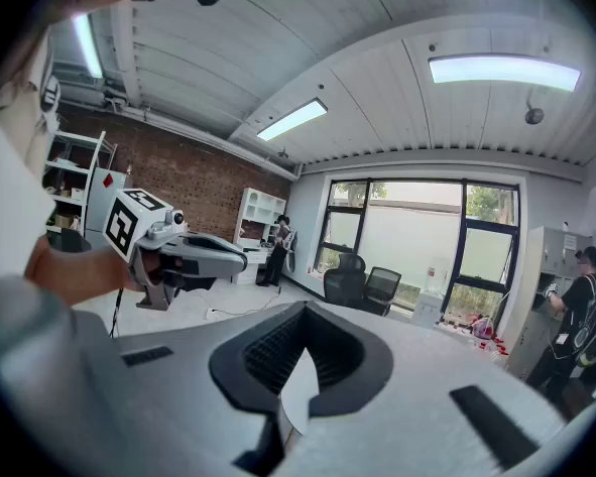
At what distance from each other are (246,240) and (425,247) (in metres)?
3.561

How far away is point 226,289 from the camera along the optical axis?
254.7 centimetres

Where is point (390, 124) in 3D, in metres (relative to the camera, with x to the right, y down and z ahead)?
(1.240, -1.520, 1.502)

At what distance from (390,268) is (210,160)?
4.076 m

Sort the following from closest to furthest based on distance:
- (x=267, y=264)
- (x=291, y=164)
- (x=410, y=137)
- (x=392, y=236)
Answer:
(x=410, y=137)
(x=392, y=236)
(x=267, y=264)
(x=291, y=164)

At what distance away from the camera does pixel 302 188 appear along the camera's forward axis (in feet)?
12.450

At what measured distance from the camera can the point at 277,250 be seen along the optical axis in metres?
3.154

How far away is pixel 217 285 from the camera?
8.498 feet

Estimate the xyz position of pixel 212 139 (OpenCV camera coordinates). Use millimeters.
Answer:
(-1531, -1700, 2157)

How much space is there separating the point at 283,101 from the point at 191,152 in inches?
81.57

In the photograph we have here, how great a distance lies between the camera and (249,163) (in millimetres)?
3193

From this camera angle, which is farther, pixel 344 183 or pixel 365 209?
pixel 344 183

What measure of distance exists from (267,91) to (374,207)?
2.653 metres

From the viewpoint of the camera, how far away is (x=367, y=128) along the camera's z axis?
174.7 cm

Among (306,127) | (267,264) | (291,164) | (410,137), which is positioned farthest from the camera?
(291,164)

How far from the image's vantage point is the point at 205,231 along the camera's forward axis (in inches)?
115.14

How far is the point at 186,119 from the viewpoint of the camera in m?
2.050

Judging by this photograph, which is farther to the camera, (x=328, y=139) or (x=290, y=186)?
(x=290, y=186)

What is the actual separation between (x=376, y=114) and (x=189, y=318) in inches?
135.97

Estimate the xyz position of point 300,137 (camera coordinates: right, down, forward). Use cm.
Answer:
(2.1, -183.2, 241.9)

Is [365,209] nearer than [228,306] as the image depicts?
No

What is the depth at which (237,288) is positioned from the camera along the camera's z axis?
2705 millimetres

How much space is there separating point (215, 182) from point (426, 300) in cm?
407.4
